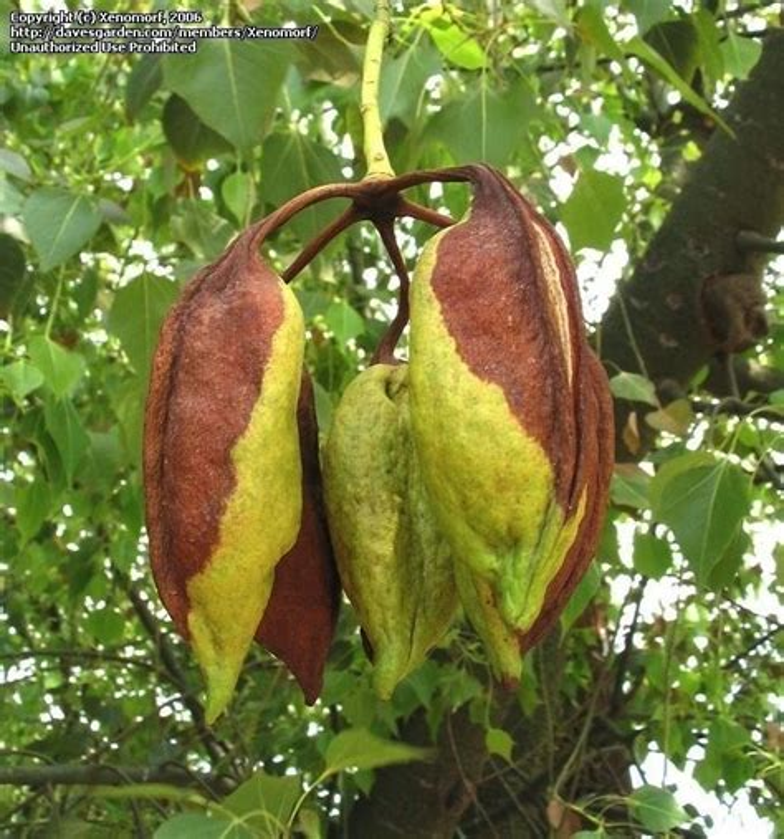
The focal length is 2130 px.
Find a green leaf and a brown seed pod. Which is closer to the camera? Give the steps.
Green leaf: pixel (700, 507), depth ≈ 55.7 cm
Brown seed pod: pixel (224, 457), depth ≈ 36.0 cm
Comparison: 36.0 < 55.7
Closer to the camera: brown seed pod
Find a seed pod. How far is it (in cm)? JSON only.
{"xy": [510, 416], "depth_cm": 34.5}
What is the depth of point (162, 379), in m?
0.366
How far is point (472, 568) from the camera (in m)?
0.352
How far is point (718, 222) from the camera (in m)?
0.766
